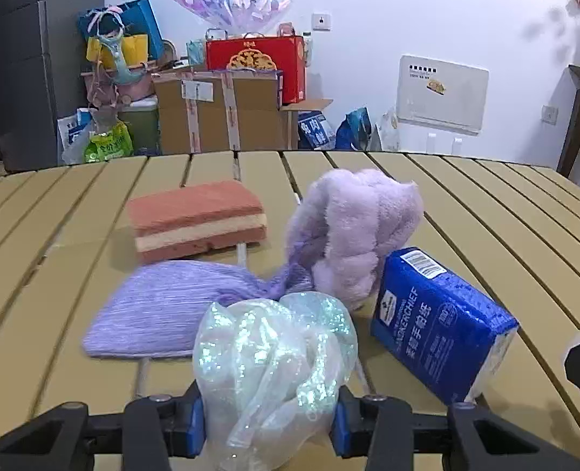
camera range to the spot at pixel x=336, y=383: 0.4 ft.
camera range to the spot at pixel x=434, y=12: 5.4 ft.
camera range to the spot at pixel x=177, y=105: 5.0 ft.
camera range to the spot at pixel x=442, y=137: 6.1 ft.
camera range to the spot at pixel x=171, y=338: 0.7 ft.
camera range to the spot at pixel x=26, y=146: 6.2 ft.
